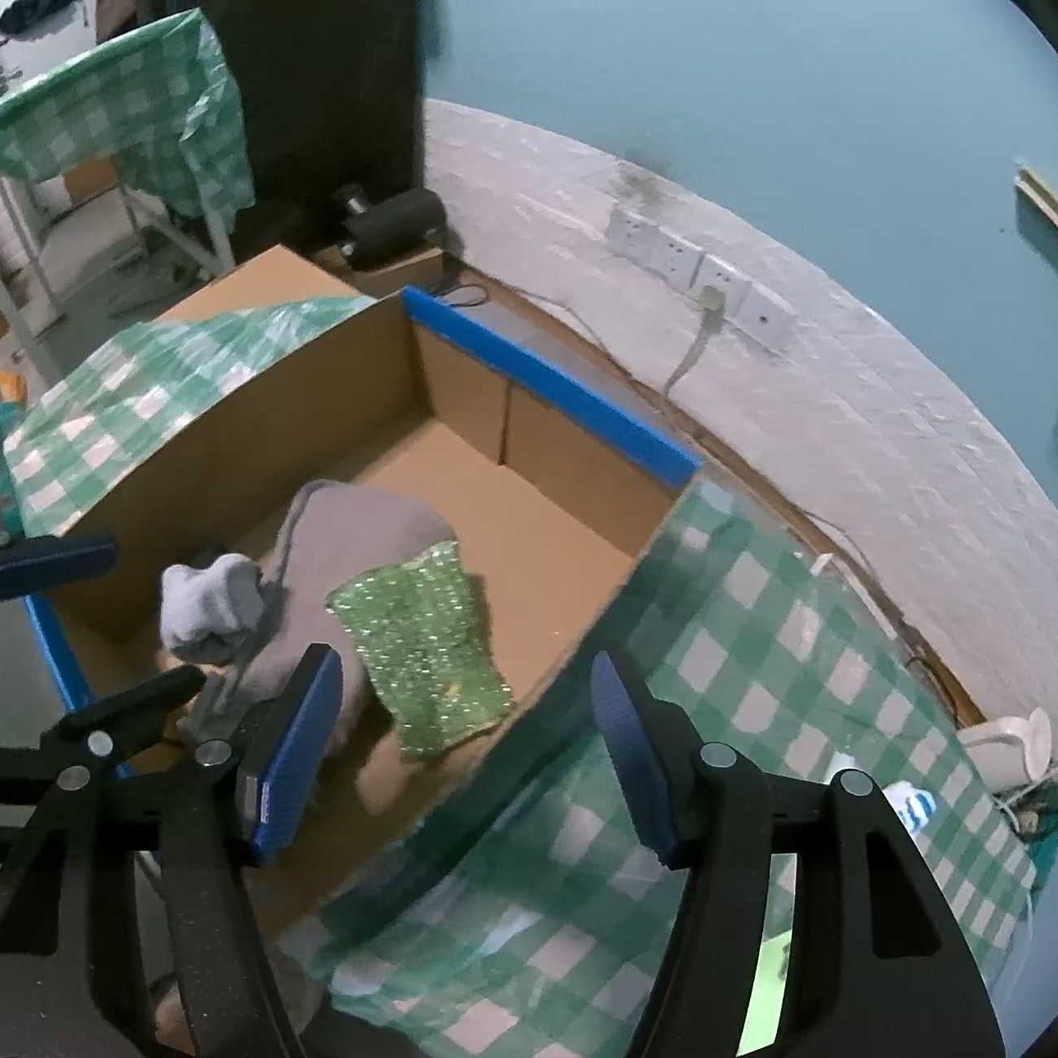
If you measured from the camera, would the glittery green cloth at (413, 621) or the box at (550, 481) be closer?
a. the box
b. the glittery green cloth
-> b
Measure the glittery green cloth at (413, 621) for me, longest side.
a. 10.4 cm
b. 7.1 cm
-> a
